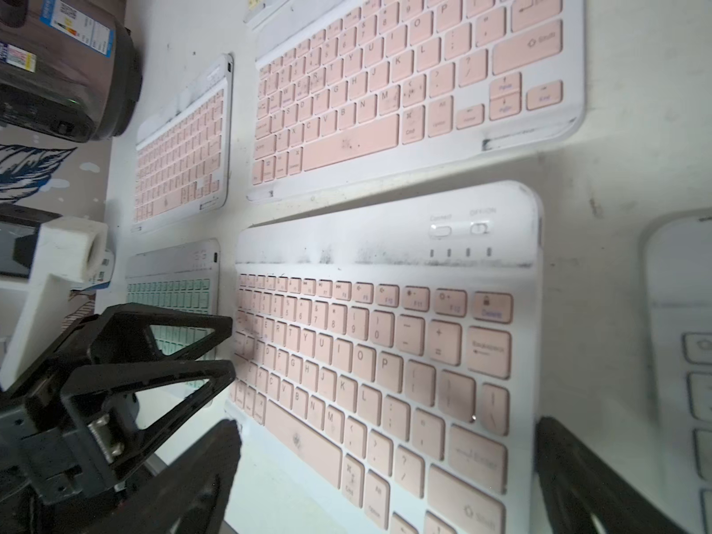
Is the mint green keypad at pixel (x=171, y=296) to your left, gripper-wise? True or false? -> true
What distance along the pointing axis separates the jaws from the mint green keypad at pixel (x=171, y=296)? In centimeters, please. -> approximately 22.0 centimeters
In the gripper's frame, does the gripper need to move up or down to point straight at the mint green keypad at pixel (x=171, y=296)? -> down
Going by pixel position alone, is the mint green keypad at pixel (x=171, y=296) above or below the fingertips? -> above
